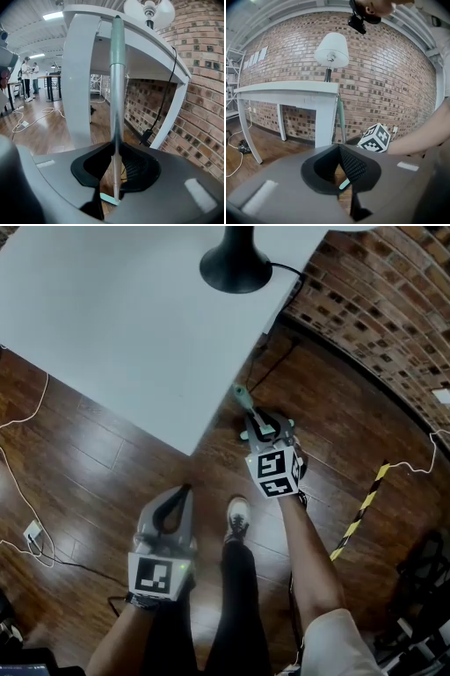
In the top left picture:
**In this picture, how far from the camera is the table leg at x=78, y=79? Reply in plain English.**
The table leg at x=78, y=79 lies at roughly 10.1cm from the camera.

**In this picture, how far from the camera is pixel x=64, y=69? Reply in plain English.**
Pixel x=64, y=69 lies at roughly 8.7cm from the camera.

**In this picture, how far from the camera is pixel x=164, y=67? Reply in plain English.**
Pixel x=164, y=67 lies at roughly 16.0cm from the camera.

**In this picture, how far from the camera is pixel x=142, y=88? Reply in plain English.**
Pixel x=142, y=88 lies at roughly 64.6cm from the camera.

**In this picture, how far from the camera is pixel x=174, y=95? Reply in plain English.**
Pixel x=174, y=95 lies at roughly 28.6cm from the camera.

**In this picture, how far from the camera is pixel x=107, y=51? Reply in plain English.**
Pixel x=107, y=51 lies at roughly 14.7cm from the camera.

